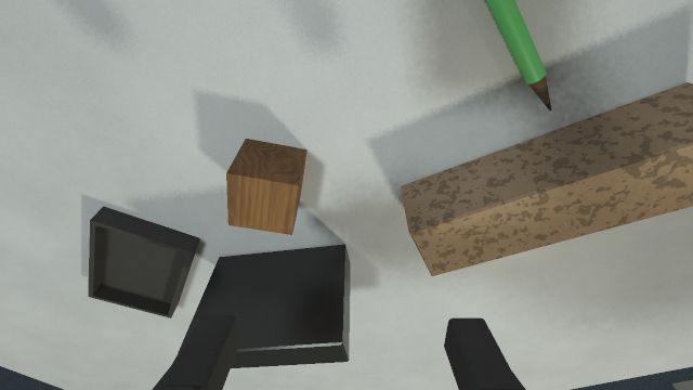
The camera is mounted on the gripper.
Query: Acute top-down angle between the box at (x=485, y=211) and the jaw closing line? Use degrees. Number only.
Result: 27
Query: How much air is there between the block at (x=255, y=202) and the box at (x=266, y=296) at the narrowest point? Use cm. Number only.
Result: 3.6
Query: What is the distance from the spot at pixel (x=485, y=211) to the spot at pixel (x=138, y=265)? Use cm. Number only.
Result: 19.0
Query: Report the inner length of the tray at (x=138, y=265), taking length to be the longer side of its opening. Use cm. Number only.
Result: 6.6
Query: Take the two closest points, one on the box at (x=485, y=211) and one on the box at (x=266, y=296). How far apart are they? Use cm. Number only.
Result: 4.1
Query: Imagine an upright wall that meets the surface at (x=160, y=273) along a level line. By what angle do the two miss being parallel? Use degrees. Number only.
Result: 90
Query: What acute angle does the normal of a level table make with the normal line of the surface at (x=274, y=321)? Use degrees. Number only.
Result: 90
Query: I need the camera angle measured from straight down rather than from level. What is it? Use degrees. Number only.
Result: 38
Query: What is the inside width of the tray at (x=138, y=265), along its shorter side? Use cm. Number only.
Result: 4.4
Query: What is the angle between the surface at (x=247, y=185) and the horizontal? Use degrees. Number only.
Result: 0
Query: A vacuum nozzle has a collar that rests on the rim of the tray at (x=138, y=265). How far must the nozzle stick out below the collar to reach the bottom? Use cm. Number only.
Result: 0.8
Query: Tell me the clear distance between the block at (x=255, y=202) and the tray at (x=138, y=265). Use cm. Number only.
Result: 4.8
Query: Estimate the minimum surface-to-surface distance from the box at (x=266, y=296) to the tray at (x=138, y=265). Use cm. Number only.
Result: 1.3
